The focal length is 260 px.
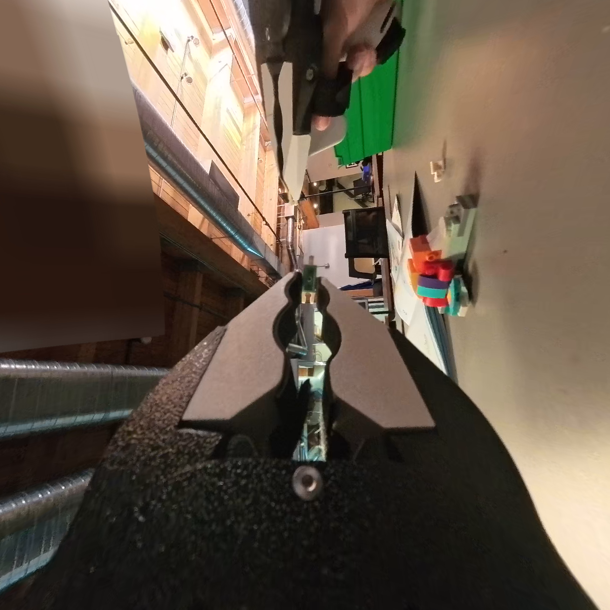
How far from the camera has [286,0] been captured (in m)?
0.148

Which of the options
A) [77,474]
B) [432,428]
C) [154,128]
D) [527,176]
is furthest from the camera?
[154,128]

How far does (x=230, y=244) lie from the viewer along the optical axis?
4608 mm

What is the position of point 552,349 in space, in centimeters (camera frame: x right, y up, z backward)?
(8.0, -1.5, -8.3)

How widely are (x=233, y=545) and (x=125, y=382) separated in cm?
266.6

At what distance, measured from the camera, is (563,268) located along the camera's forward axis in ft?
0.249

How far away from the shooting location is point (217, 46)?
15.754ft

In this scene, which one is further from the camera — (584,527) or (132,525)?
(584,527)

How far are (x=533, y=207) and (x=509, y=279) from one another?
30 millimetres

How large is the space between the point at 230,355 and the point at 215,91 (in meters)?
6.055

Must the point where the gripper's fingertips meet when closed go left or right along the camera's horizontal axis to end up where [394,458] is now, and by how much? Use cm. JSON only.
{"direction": "right", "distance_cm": 2.1}

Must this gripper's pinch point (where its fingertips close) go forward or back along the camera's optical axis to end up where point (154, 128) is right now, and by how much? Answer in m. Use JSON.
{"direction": "forward", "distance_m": 2.191}

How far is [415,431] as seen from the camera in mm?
63

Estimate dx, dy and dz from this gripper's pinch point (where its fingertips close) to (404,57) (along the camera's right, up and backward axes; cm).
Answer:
(11.5, 27.1, -14.4)

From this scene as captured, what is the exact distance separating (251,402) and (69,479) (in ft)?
8.417

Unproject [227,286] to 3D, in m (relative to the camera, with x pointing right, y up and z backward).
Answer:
(-1.432, 0.347, -4.698)

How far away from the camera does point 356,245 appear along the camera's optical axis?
2152 mm

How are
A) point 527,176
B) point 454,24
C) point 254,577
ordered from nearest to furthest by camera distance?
point 254,577 → point 527,176 → point 454,24

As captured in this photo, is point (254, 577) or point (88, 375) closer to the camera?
point (254, 577)

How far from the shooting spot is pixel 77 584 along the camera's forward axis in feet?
0.127

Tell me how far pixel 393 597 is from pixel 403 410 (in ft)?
0.118

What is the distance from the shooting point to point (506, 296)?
0.357 feet

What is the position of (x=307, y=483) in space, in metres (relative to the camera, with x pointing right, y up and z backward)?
(0.001, -0.036, -0.052)

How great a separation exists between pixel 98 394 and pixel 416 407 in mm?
2540

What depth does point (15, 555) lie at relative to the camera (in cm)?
137.3

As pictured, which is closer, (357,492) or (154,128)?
(357,492)

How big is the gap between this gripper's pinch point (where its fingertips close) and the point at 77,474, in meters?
2.588
